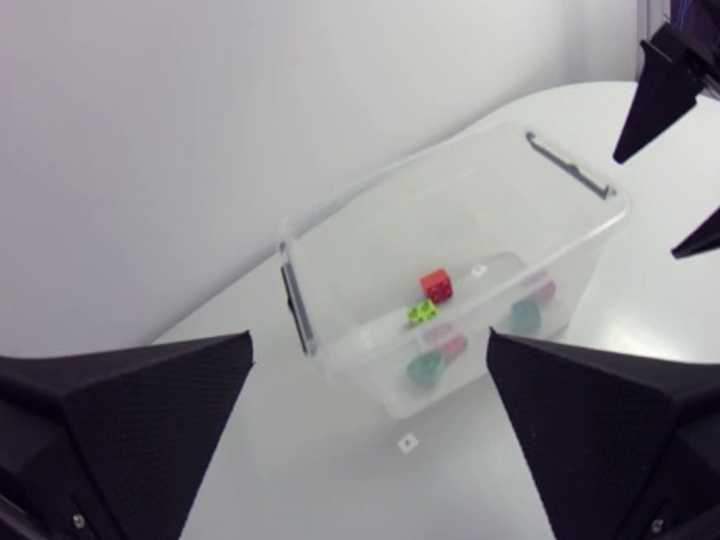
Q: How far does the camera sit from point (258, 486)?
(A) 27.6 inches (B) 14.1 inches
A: (B)
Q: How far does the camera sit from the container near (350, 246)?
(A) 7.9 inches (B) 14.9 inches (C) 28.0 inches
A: (B)
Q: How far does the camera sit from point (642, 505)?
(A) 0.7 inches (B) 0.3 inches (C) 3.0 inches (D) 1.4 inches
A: (D)
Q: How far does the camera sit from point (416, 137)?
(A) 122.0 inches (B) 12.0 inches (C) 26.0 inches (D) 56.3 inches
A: (C)
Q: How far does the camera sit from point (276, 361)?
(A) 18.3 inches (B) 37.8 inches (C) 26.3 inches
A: (A)
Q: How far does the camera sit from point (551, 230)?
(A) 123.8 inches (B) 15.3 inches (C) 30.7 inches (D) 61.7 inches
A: (B)
